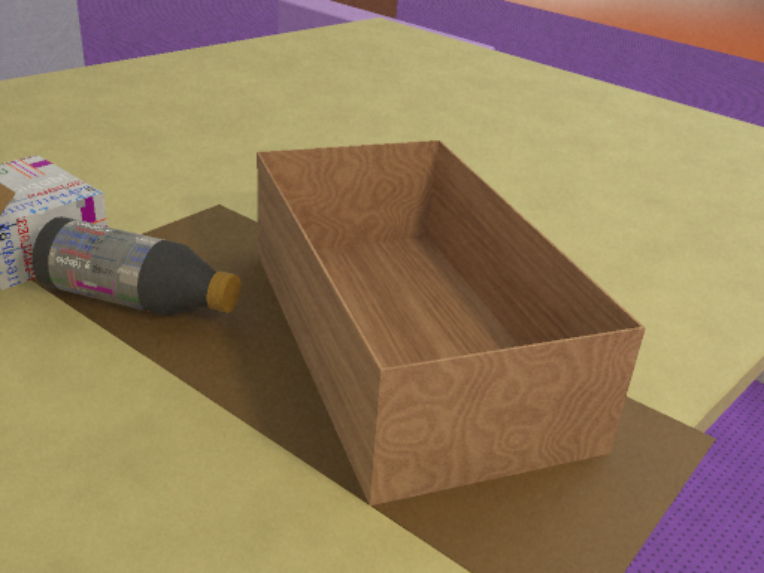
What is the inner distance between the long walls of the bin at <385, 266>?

6.5 inches.

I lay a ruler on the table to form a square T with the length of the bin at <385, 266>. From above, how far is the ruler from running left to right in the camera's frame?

22 degrees.

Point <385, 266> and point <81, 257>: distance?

10.1 inches.

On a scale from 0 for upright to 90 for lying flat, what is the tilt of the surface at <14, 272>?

0 degrees.

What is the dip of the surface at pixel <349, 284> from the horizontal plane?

0 degrees.

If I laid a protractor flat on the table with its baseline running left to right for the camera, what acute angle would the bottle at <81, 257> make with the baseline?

18 degrees.

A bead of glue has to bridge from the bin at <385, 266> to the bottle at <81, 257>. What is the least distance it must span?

1.3 inches.

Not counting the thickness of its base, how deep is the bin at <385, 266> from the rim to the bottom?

3.9 inches.

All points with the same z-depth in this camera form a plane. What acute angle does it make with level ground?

59 degrees.

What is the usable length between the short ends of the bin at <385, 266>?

12.2 inches.

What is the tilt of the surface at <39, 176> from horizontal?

0 degrees.

